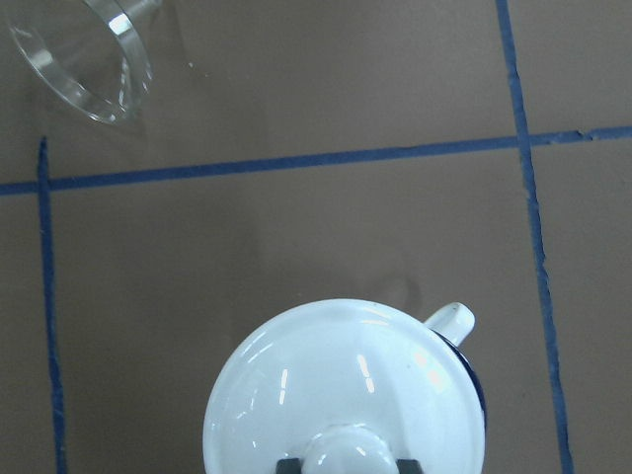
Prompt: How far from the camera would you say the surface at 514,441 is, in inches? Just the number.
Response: 14.5

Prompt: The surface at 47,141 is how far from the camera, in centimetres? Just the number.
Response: 40.1

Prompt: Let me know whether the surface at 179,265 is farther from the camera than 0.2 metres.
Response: Yes

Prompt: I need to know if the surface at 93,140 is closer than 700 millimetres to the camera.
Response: Yes

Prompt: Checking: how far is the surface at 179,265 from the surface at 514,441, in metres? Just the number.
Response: 0.311

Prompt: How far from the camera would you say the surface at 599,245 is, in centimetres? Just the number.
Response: 38.3

